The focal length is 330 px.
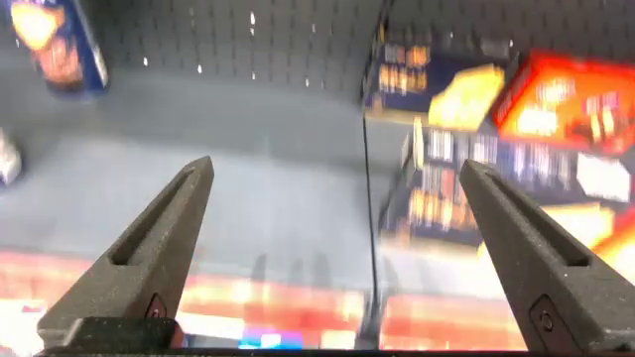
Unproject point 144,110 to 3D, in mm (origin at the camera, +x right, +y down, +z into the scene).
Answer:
(-213, -83, 400)

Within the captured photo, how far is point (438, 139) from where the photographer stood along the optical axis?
0.268 meters

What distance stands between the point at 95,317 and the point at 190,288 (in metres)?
0.215

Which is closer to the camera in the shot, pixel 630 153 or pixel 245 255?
pixel 245 255

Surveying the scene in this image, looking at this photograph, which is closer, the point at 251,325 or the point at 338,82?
the point at 251,325

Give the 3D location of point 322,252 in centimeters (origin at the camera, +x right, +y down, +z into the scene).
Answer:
(0.6, 6.8, 29.3)

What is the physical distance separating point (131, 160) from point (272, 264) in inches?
7.63

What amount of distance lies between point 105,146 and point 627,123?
64.0cm

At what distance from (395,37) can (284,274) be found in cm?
33.0

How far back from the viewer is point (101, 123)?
376mm

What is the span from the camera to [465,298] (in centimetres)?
27.4

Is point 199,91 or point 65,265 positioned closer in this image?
point 65,265

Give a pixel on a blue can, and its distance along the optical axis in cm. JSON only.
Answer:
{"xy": [55, 45], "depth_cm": 35.1}

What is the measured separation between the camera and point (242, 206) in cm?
31.7

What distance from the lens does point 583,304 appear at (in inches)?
2.65

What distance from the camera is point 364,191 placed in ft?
1.146

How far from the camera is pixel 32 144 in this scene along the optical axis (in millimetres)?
341

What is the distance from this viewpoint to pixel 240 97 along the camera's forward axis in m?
0.442
